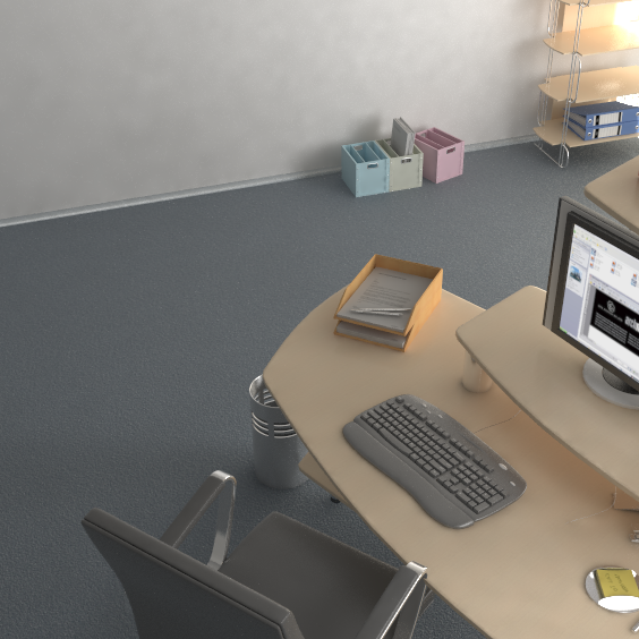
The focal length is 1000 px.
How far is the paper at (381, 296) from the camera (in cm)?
304.8
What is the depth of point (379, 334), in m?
3.042
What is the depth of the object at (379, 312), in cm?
297.3
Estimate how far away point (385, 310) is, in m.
2.979
